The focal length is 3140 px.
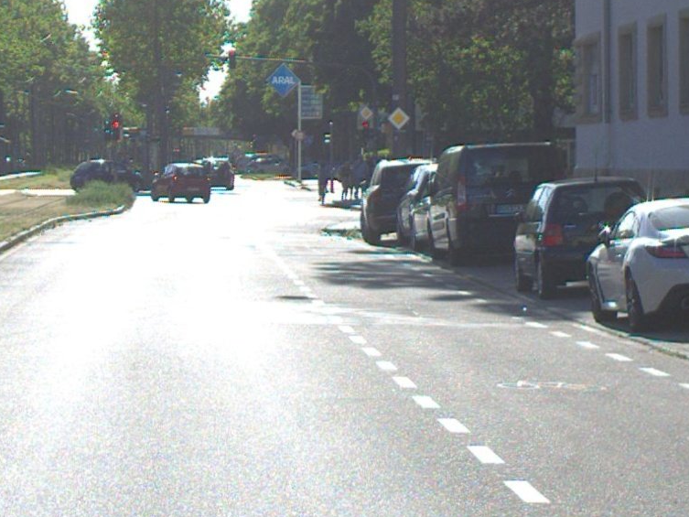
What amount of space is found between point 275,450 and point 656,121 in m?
41.5

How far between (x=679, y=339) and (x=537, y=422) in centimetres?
1060

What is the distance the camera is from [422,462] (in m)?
17.9

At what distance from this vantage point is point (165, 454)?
17.9 m

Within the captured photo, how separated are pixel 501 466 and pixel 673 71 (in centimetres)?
4033

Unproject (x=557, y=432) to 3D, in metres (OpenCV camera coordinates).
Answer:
(1.37, 1.11, 20.31)

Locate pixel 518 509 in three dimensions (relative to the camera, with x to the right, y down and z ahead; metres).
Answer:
(0.85, 1.21, 15.39)

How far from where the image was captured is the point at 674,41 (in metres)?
57.2

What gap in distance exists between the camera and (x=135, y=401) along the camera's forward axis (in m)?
22.1

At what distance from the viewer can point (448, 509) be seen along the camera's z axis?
15.4 metres

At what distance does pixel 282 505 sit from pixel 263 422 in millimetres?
5131

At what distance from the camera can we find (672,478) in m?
17.3

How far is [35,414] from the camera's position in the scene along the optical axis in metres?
20.9

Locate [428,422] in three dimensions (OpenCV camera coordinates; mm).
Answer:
(556, 1072, 20779)

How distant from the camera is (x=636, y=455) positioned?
18.6 m

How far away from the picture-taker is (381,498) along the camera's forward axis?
15.8 metres
